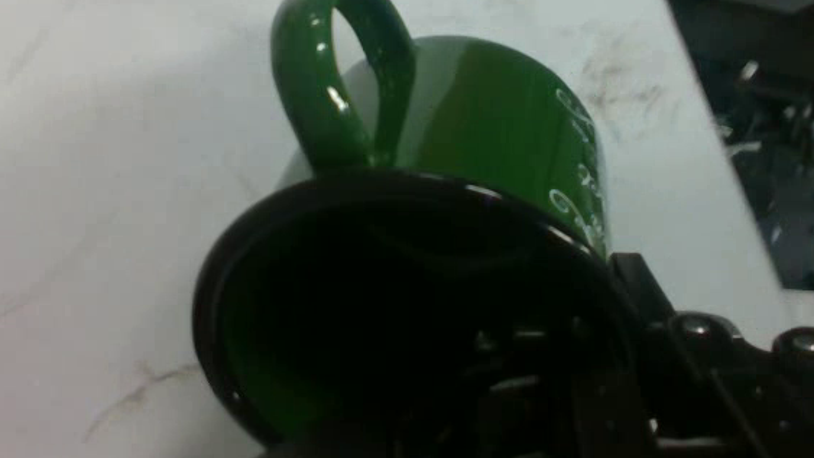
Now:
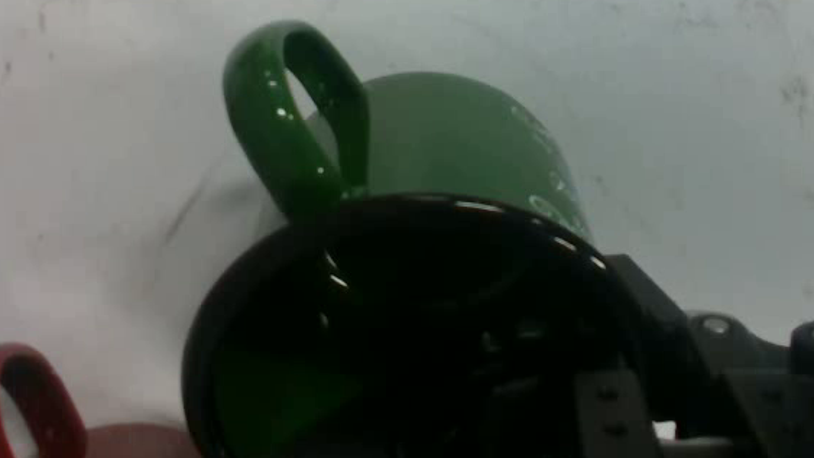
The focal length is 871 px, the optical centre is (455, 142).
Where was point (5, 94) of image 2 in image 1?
out of view
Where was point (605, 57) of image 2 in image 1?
[355, 50]
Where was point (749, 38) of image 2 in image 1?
[498, 31]
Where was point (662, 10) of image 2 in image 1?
[411, 7]
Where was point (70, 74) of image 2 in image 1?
out of view
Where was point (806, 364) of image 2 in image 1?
on the gripper
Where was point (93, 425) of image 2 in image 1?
out of view
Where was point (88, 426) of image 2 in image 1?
out of view
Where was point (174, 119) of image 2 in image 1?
out of view
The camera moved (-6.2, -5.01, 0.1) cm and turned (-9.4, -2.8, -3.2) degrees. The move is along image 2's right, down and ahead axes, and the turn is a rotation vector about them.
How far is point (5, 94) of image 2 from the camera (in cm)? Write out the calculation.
Match in image 1: out of view, so can't triangulate
Estimated depth ~ 24.0 cm
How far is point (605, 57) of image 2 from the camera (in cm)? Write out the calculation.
Match in image 1: (355, 50)
Lens distortion: small
Without the rotation = (355, 50) rotated by (9.4, 2.8, 3.2) degrees = (405, -102)
Parallax in x = 405 - 605 = -200 px
Pixels from centre = 405 - 455 = -50 px
Depth = (focal length * move right - pixels from centre * move ahead) / parallax = (871 * (-6.2) - (-50) * 0.1) / (-200) = (-5400.2 - (-5)) / (-200) = -5395.2 / (-200) = 27.0 cm
